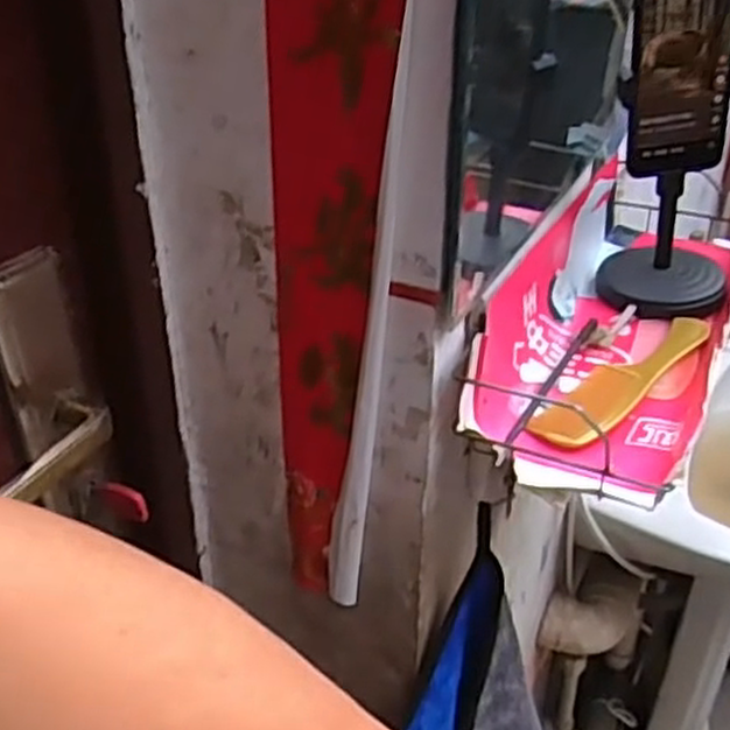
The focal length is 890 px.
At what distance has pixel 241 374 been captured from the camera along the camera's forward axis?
62.1 cm

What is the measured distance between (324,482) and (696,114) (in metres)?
0.399

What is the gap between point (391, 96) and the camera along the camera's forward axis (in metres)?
0.475

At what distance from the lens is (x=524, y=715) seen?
77.5 cm

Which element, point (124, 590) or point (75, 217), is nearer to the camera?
point (124, 590)

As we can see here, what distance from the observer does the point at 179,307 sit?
61.5 cm

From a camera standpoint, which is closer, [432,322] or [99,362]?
[432,322]

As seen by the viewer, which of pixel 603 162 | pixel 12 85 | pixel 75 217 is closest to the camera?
pixel 12 85

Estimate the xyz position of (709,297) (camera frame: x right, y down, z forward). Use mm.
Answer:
(293, -57, 745)

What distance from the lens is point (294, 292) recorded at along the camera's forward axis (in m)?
0.570

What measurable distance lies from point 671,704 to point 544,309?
3.621 ft

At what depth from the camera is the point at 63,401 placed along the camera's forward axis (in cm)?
56.4

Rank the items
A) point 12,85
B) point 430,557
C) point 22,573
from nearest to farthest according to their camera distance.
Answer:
point 22,573, point 12,85, point 430,557

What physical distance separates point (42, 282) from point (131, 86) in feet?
0.417

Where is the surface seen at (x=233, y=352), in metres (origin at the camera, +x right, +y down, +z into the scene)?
(-0.089, -0.008, 0.614)

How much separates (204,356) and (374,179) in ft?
0.645

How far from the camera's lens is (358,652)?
2.331 feet

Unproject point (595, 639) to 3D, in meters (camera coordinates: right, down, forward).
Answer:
(0.321, 0.383, 1.218)

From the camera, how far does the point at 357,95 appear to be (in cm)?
48.9

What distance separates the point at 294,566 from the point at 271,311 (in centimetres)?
21.5

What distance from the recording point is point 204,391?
2.105ft

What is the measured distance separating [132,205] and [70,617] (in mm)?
375

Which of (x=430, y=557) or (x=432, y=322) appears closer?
(x=432, y=322)
